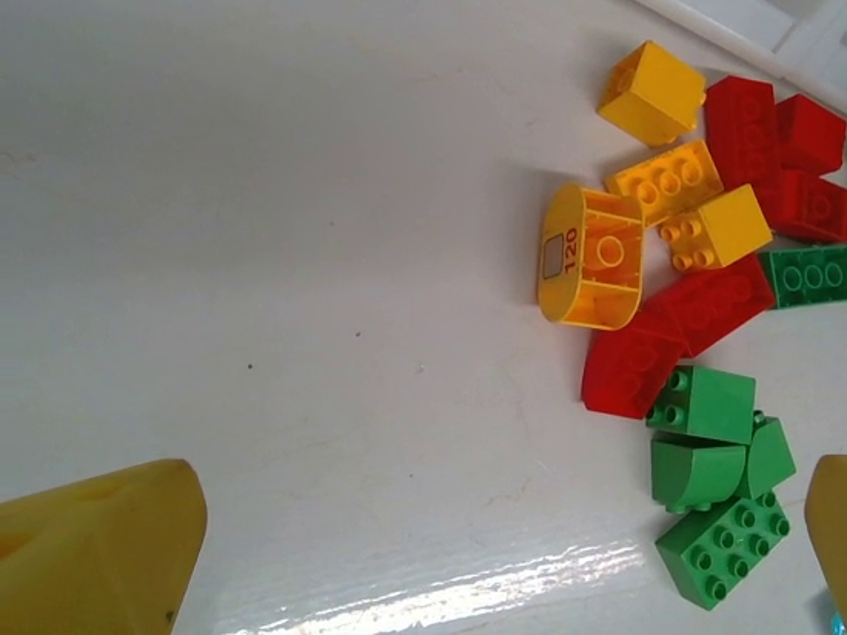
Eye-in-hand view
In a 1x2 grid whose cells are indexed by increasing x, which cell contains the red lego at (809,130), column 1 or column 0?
column 1
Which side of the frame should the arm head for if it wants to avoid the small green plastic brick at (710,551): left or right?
left
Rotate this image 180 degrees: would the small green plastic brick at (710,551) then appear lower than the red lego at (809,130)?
no
